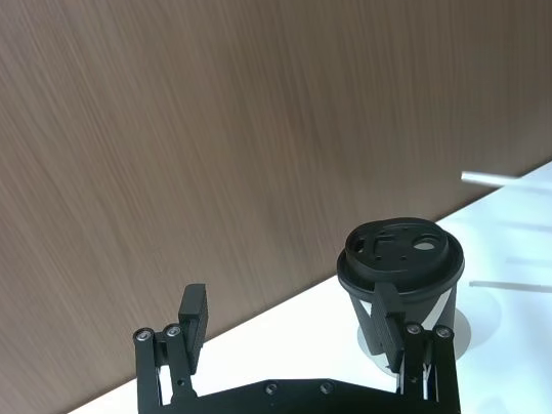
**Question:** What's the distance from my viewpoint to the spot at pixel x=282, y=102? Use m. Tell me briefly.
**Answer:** 0.380 meters or so.

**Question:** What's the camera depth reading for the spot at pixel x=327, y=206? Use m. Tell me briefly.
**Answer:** I'd say 0.434 meters.

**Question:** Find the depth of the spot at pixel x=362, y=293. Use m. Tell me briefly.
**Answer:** The camera is 0.273 meters from the spot at pixel x=362, y=293.

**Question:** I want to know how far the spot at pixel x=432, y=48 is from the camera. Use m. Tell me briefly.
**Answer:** I'd say 0.434 meters.

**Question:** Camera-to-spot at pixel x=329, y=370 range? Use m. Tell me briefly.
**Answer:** The camera is 0.346 meters from the spot at pixel x=329, y=370.

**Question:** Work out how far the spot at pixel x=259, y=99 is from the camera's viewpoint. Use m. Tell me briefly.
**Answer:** I'd say 0.370 meters.

